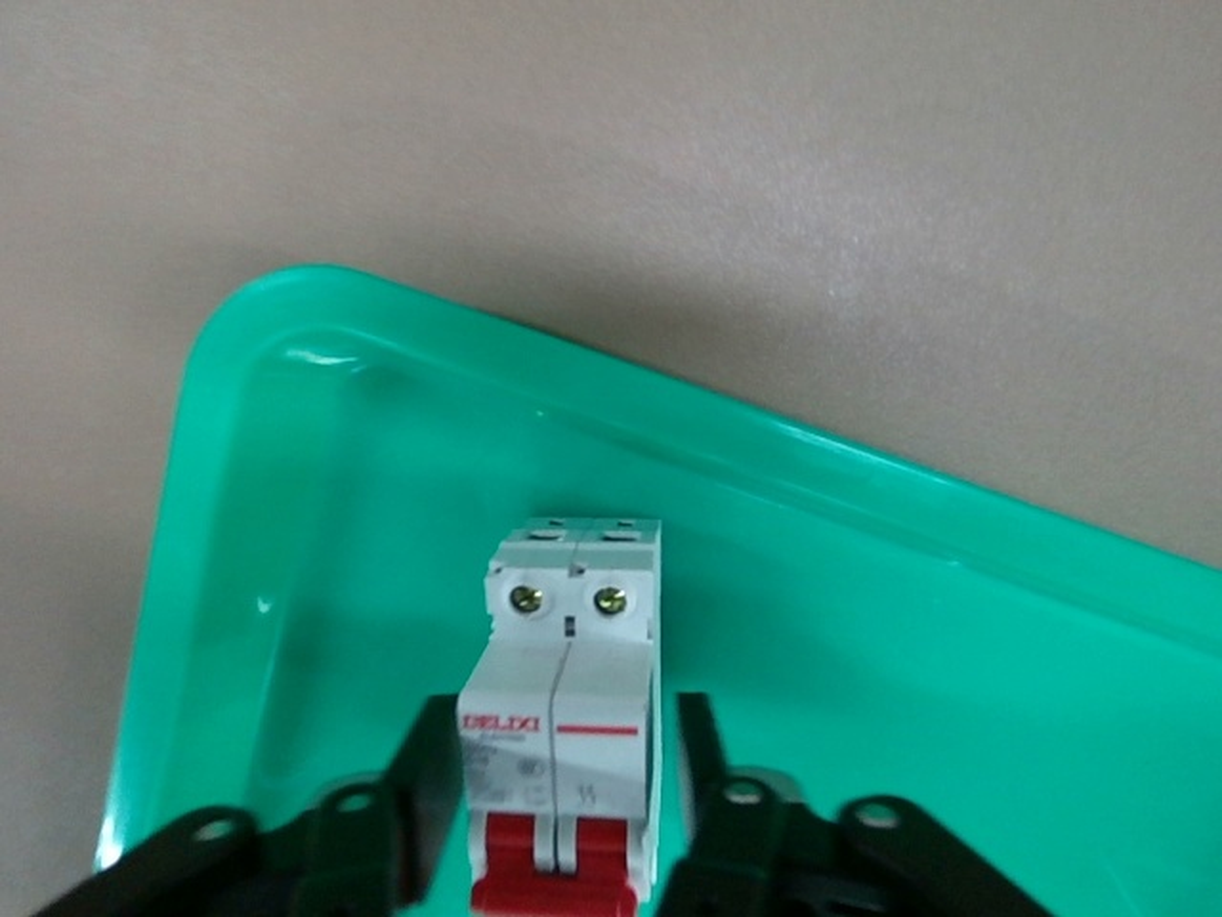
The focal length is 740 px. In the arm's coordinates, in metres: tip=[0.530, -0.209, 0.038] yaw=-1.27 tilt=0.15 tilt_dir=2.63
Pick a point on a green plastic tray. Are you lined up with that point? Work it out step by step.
Green plastic tray: pixel (917, 633)
Going straight down, the gripper lands at: (567, 730)
Error right in the picture ≈ 0.087 m
Error up in the picture ≈ 0.007 m
Picture right, in the arm's axes = (cos(yaw), sin(yaw)) = (cos(-1.27), sin(-1.27)) = (0.296, -0.955)
Picture up, in the arm's axes = (-sin(yaw), cos(yaw)) = (0.955, 0.296)
Move = error right * picture right + error up * picture up = 0.087 * (0.296, -0.955) + 0.007 * (0.955, 0.296) = (0.032, -0.081) m
Target = tip + move = (0.530, -0.209) + (0.032, -0.081) = (0.562, -0.290) m
Distance to move = sqrt(0.032^2 + (-0.081)^2) = 0.087 m
Lined up (within 0.02 m)? 0.087 >= 0.02, so no
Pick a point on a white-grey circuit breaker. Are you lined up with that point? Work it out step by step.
White-grey circuit breaker: pixel (568, 734)
Going straight down, the gripper lands at: (567, 730)
Error right in the picture ≈ 0.004 m
Error up in the picture ≈ 0.014 m
Picture right, in the arm's axes = (cos(yaw), sin(yaw)) = (cos(-1.27), sin(-1.27)) = (0.296, -0.955)
Picture up, in the arm's axes = (-sin(yaw), cos(yaw)) = (0.955, 0.296)
Move = error right * picture right + error up * picture up = 0.004 * (0.296, -0.955) + 0.014 * (0.955, 0.296) = (0.015, 0.000) m
Target = tip + move = (0.530, -0.209) + (0.015, 0.000) = (0.545, -0.209) m
Distance to move = sqrt(0.015^2 + 0.000^2) = 0.015 m
Lined up (within 0.02 m)? 0.015 < 0.02, so yes
